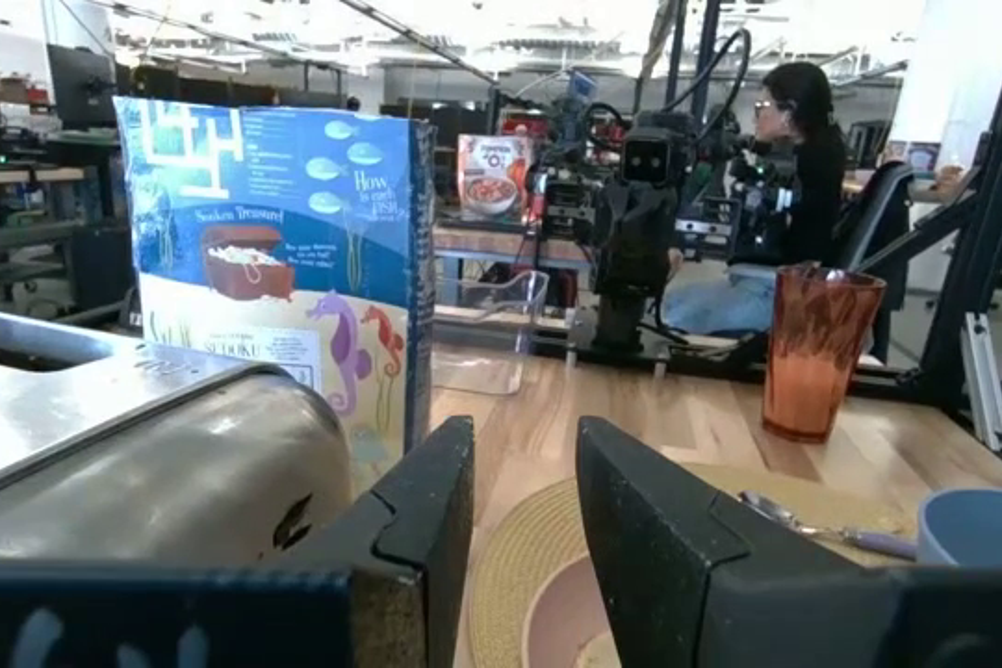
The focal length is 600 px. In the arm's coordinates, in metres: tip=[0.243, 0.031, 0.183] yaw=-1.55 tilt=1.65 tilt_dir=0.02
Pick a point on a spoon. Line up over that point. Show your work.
Spoon: pixel (874, 540)
Where the gripper would land: below the picture
Error right in the picture ≈ 0.281 m
Error up in the picture ≈ 0.266 m
Picture right, in the arm's axes = (cos(yaw), sin(yaw)) = (cos(-1.55), sin(-1.55)) = (0.021, -1.000)
Picture up, in the arm's axes = (-sin(yaw), cos(yaw)) = (1.000, 0.021)
Move = error right * picture right + error up * picture up = 0.281 * (0.021, -1.000) + 0.266 * (1.000, 0.021) = (0.272, -0.275) m
Target = tip + move = (0.243, 0.031) + (0.272, -0.275) = (0.515, -0.244) m
Distance to move = sqrt(0.272^2 + (-0.275)^2) = 0.387 m
Lined up before moving (within 0.02 m)? 0.387 >= 0.02, so no
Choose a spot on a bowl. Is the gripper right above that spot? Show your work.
Bowl: pixel (986, 527)
Where the gripper would land: below the picture
Error right in the picture ≈ 0.305 m
Error up in the picture ≈ 0.214 m
Picture right, in the arm's axes = (cos(yaw), sin(yaw)) = (cos(-1.55), sin(-1.55)) = (0.021, -1.000)
Picture up, in the arm's axes = (-sin(yaw), cos(yaw)) = (1.000, 0.021)
Move = error right * picture right + error up * picture up = 0.305 * (0.021, -1.000) + 0.214 * (1.000, 0.021) = (0.220, -0.301) m
Target = tip + move = (0.243, 0.031) + (0.220, -0.301) = (0.463, -0.270) m
Distance to move = sqrt(0.220^2 + (-0.301)^2) = 0.373 m
Lined up (within 0.02 m)? 0.373 >= 0.02, so no
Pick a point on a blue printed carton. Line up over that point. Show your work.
Blue printed carton: pixel (281, 193)
Where the gripper would land: below the picture
Error right in the picture ≈ -0.133 m
Error up in the picture ≈ 0.280 m
Picture right, in the arm's axes = (cos(yaw), sin(yaw)) = (cos(-1.55), sin(-1.55)) = (0.021, -1.000)
Picture up, in the arm's axes = (-sin(yaw), cos(yaw)) = (1.000, 0.021)
Move = error right * picture right + error up * picture up = -0.133 * (0.021, -1.000) + 0.280 * (1.000, 0.021) = (0.277, 0.139) m
Target = tip + move = (0.243, 0.031) + (0.277, 0.139) = (0.520, 0.170) m
Distance to move = sqrt(0.277^2 + 0.139^2) = 0.310 m
Lined up before moving (within 0.02 m)? 0.310 >= 0.02, so no
